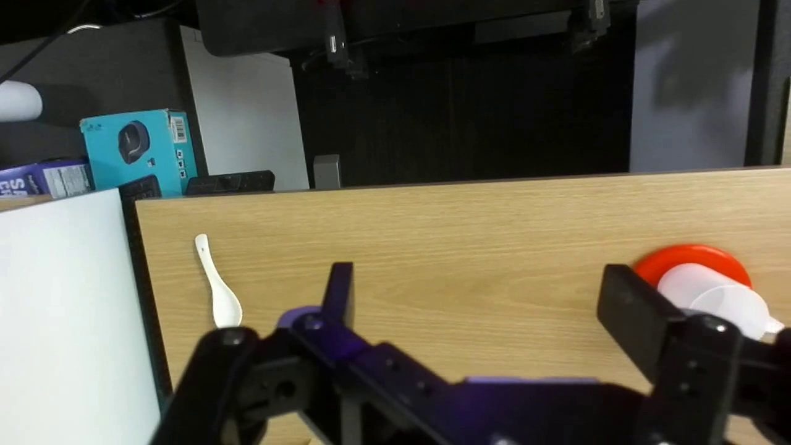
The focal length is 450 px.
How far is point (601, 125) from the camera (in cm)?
118.9
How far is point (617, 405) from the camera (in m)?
0.090
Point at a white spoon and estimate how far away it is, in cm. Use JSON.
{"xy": [226, 306], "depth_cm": 63.3}
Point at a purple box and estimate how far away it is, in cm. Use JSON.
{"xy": [59, 178], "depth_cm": 76.9}
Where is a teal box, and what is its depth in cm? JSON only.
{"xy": [138, 143], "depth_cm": 77.3}
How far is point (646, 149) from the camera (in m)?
1.024
